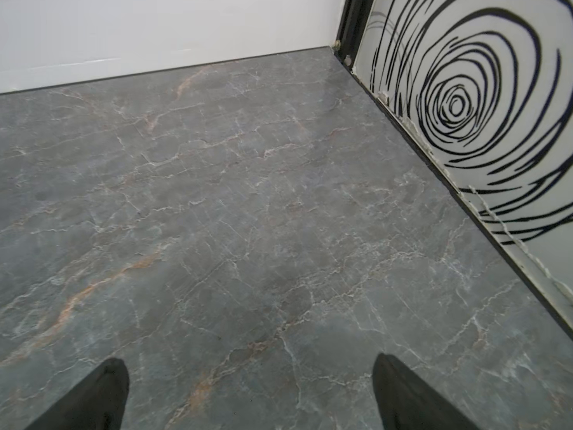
Is point (538, 46) farther from the camera than point (142, 225), or is it the other way around?
a) point (142, 225) b) point (538, 46)
-> b
how far point (9, 91) from point (31, 232)
a) 280 mm b) 560 mm c) 1119 mm d) 140 mm
-> a
How far from the camera would you say point (31, 232) is?
a) 194 mm b) 111 mm
-> a
Measure how far point (538, 46) and point (521, 19) are from each other. (Unit: millimeters)
-> 28 mm
Camera distance of point (492, 159)?
a) 301 mm b) 561 mm
-> a
Is point (9, 91) further away from the camera than point (6, 155)?
a) Yes b) No
-> a
